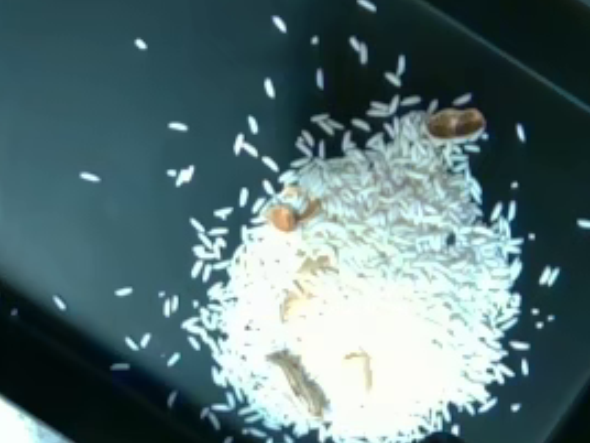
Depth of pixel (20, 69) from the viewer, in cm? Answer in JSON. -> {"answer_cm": 23.6}
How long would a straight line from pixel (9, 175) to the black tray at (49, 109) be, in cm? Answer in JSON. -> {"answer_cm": 2.7}
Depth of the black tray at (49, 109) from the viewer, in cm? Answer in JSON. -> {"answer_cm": 23.8}
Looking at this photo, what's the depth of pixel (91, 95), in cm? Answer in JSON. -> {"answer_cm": 23.9}
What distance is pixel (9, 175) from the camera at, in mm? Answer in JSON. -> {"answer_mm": 238}
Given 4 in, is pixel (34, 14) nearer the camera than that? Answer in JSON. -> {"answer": false}
